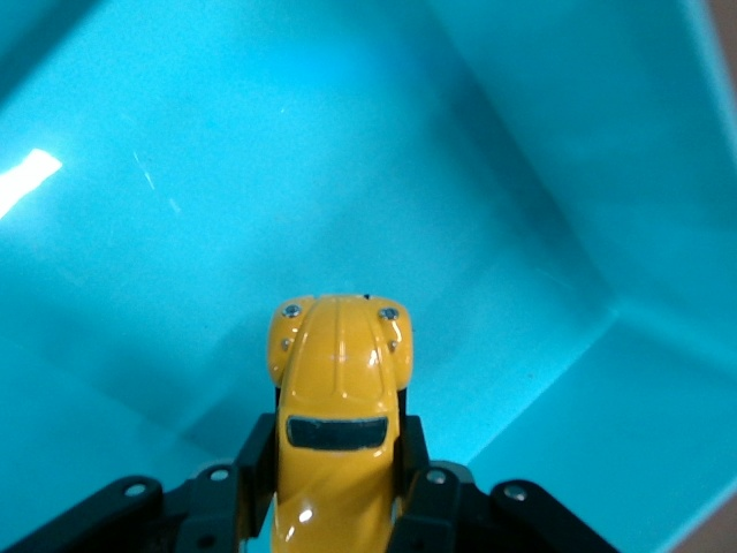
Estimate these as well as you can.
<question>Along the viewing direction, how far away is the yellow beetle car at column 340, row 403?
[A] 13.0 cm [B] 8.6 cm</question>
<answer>[A] 13.0 cm</answer>
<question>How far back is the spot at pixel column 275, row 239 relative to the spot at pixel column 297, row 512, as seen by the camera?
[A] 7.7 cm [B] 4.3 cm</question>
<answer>[A] 7.7 cm</answer>
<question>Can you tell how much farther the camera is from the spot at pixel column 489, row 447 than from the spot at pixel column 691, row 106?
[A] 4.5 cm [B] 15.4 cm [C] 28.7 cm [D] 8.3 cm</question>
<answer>[B] 15.4 cm</answer>
